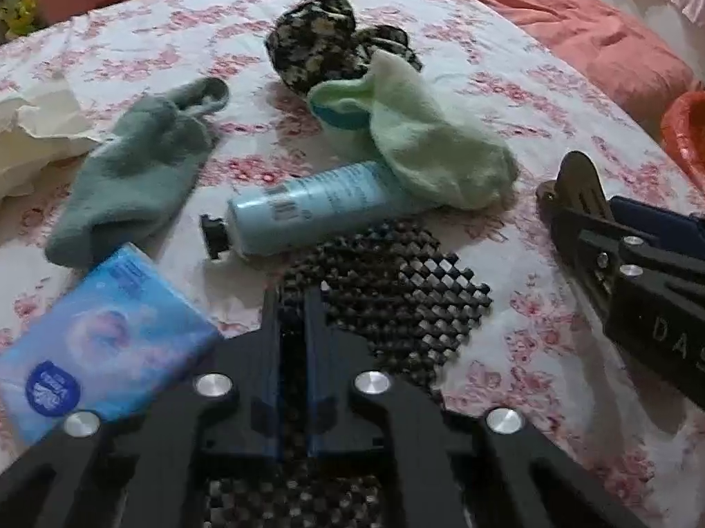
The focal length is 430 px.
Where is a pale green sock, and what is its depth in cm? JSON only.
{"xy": [433, 143], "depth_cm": 15.4}
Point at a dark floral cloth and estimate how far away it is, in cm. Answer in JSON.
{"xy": [330, 41], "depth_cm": 19.0}
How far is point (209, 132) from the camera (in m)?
0.196
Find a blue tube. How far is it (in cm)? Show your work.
Pixel: (315, 205)
Opposite edges: (225, 231), (404, 186)
Span in the image = sqrt((404 - 225)**2 + (231 - 186)**2) = 185 px
True span ~ 6.8 cm
Distance = focal length * true span / span in the image = 430 * 6.8 / 185 = 15.8 cm
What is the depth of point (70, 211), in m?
0.147
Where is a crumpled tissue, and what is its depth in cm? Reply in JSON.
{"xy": [5, 158], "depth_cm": 16.9}
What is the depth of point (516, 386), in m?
0.117
